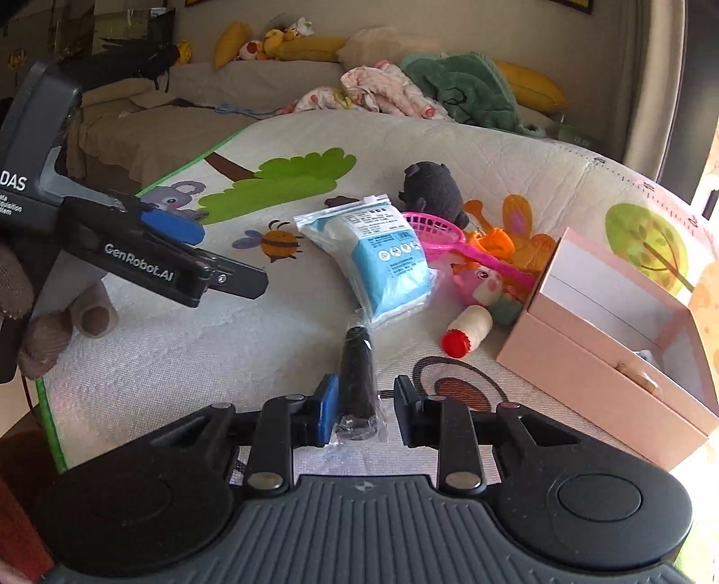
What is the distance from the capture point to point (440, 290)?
11.93 inches

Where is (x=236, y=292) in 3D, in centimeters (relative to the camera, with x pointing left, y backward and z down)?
(7.2, -17.8, -0.6)

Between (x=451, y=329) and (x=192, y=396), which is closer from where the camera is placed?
(x=192, y=396)

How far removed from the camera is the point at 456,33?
37.12 inches

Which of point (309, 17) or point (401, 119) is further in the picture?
point (309, 17)

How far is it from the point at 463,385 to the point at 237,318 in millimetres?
169

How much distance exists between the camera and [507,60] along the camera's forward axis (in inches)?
35.47

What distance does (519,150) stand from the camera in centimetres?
42.8

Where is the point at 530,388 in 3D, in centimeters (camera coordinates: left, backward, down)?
(-12.5, -22.5, 6.4)

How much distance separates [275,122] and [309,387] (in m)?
0.573

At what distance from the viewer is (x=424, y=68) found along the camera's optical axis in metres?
0.810

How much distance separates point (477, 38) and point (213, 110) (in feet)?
4.126

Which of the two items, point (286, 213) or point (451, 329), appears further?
point (286, 213)

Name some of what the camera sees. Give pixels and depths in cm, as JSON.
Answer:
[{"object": "blue-and-white packet", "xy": [387, 265], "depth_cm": 24.5}]

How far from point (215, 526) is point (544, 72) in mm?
1343

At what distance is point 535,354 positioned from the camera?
21.5 centimetres

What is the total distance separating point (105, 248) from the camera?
0.374 feet

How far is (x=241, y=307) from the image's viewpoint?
243 mm
